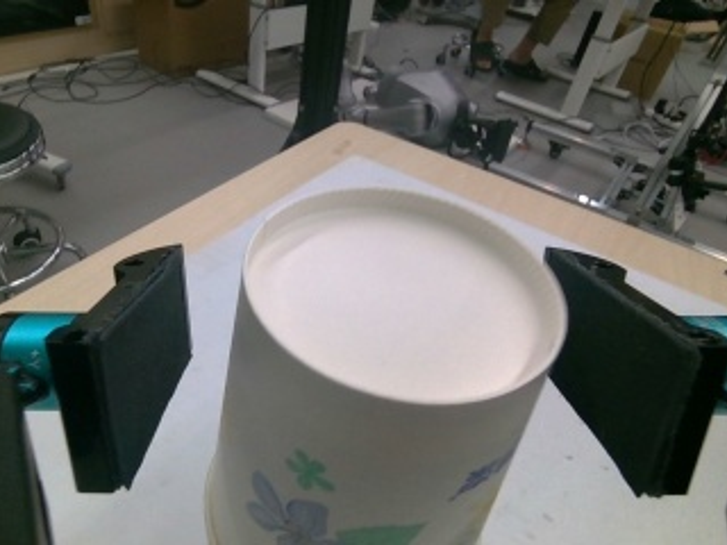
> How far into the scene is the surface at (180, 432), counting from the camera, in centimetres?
roughly 25.1 centimeters
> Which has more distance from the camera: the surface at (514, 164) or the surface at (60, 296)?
the surface at (514, 164)
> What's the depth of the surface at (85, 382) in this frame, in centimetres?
roughly 6.6 centimeters
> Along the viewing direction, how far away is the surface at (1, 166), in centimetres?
roughly 78.3 centimeters
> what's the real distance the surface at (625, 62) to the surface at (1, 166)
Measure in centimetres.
roughly 306.0 centimeters
